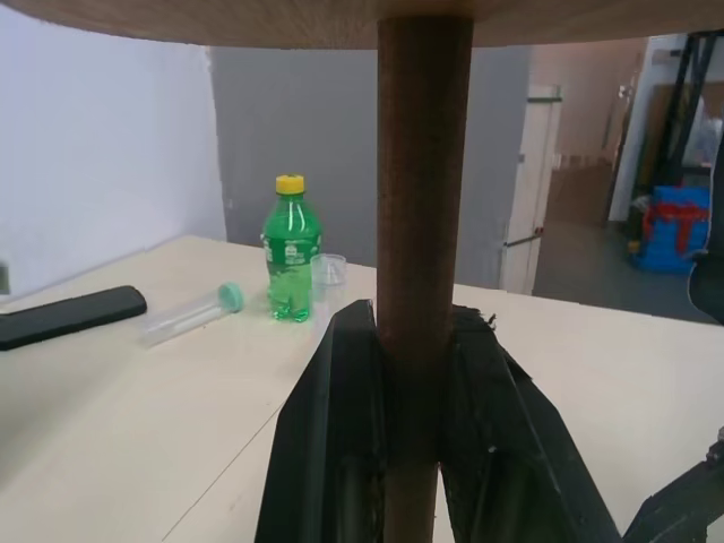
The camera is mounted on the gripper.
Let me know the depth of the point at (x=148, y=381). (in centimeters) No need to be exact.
About 41 cm.
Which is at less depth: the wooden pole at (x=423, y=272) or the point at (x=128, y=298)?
The wooden pole at (x=423, y=272) is the nearer one.
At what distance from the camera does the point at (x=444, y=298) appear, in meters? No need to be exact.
That's 0.07 m.
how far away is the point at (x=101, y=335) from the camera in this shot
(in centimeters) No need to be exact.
Roughly 48 cm from the viewpoint.
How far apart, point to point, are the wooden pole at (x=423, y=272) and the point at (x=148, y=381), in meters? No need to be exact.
Approximately 0.41 m.
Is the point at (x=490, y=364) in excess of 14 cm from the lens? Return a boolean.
false
